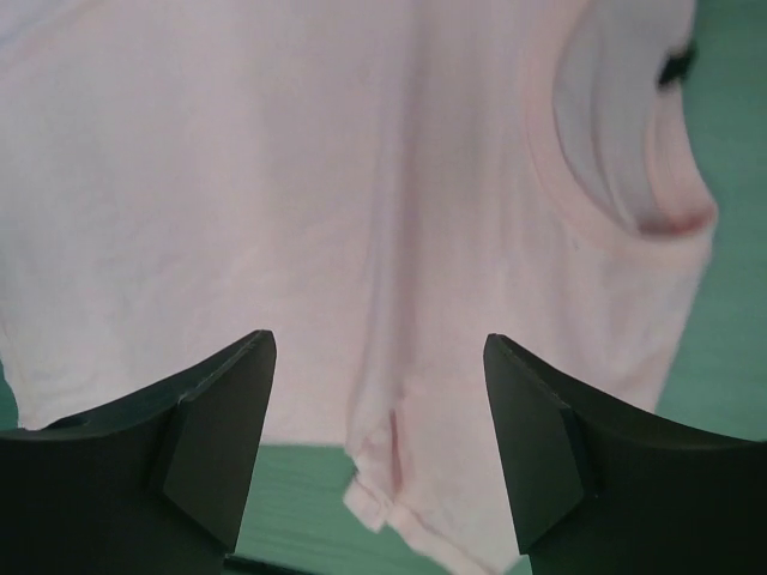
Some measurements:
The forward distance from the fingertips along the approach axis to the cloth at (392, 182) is 152 millimetres.
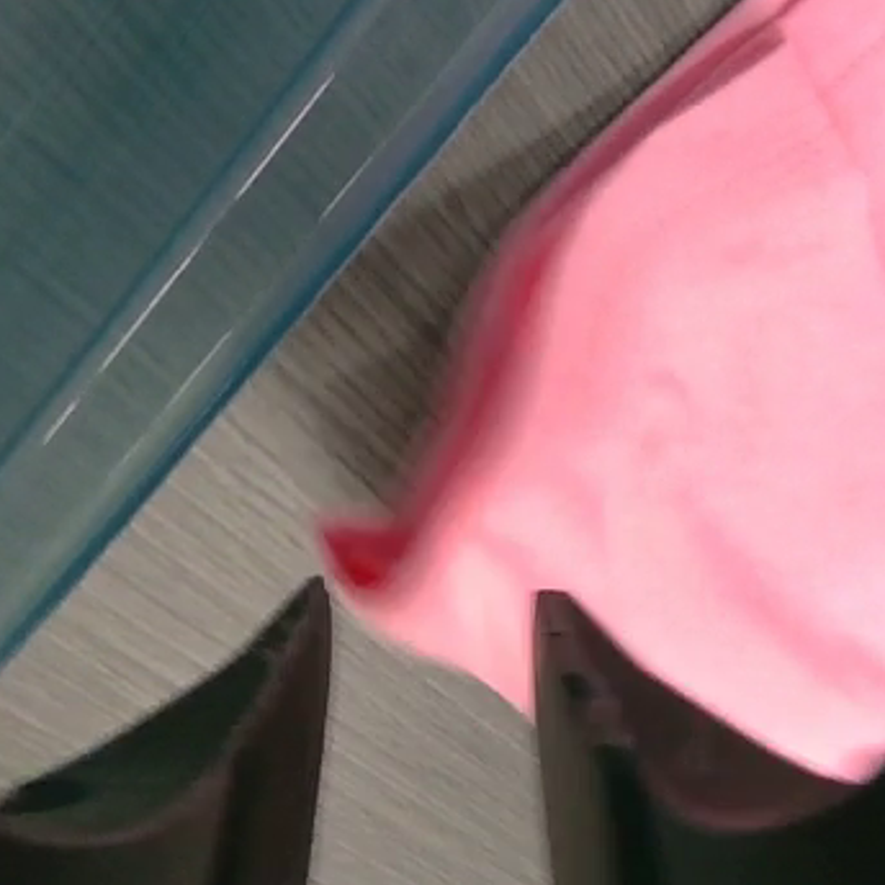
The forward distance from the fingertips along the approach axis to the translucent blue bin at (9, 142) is 62 millimetres.
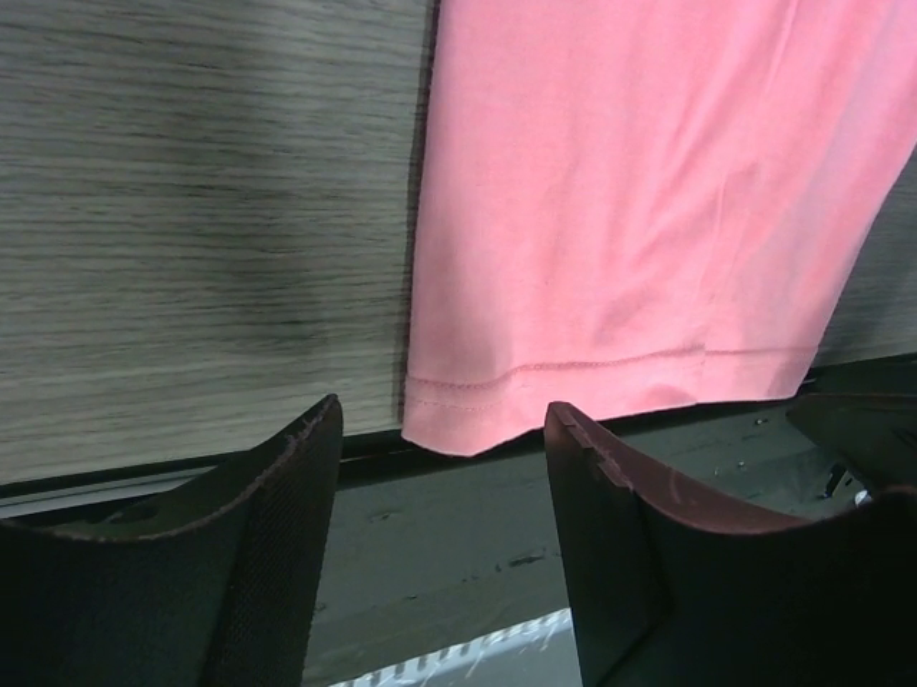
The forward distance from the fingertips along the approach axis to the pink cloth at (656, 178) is 68 millimetres.
